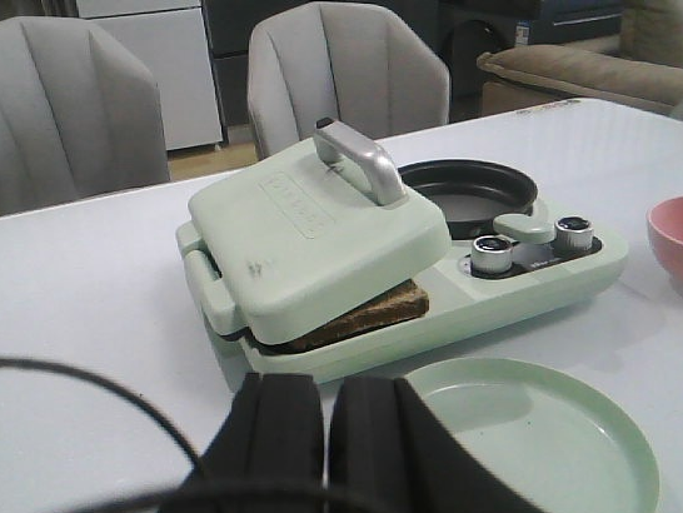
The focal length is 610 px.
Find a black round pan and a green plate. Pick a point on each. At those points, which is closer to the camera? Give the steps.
Black round pan: at (474, 190), depth ≈ 67.4 cm
Green plate: at (543, 431), depth ≈ 42.7 cm
Depths: 42.7 < 67.4
Closer to the camera: green plate
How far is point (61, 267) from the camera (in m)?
0.702
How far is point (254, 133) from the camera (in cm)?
131.7
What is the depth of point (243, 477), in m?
0.083
